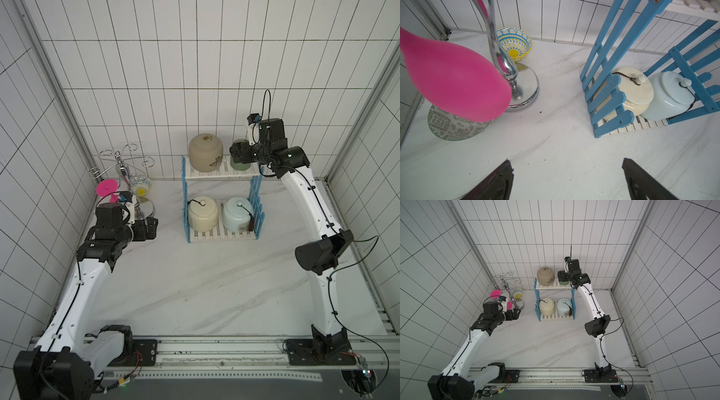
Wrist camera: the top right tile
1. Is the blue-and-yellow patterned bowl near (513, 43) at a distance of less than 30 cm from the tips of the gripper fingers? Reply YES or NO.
NO
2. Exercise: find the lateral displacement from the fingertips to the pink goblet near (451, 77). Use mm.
Should be 113 mm to the left.
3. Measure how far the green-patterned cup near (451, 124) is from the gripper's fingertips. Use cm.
My estimate: 28.7 cm.
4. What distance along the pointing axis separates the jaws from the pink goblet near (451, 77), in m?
Looks like 0.047 m.
